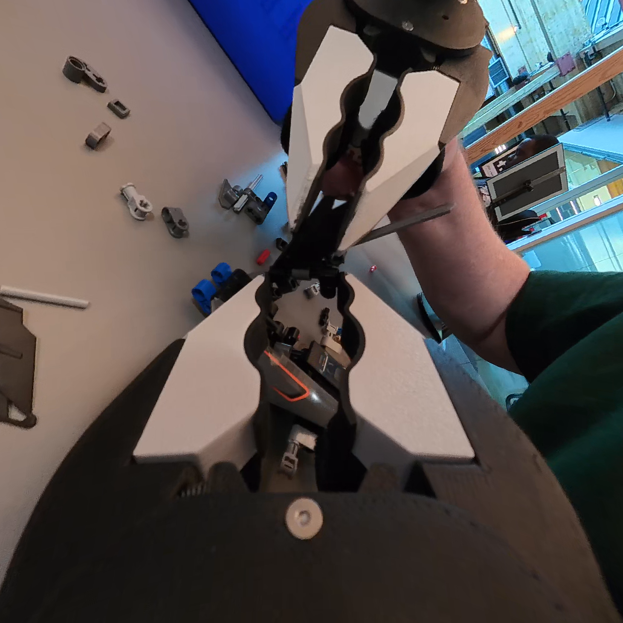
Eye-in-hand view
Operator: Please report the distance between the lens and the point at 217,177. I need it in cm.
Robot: 20.3
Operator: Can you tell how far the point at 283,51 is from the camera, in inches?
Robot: 10.2
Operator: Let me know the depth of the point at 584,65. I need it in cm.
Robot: 467.6
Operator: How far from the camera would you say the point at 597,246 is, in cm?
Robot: 370.8
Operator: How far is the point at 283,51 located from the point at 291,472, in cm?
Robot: 32.4
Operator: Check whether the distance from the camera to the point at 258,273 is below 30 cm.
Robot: yes
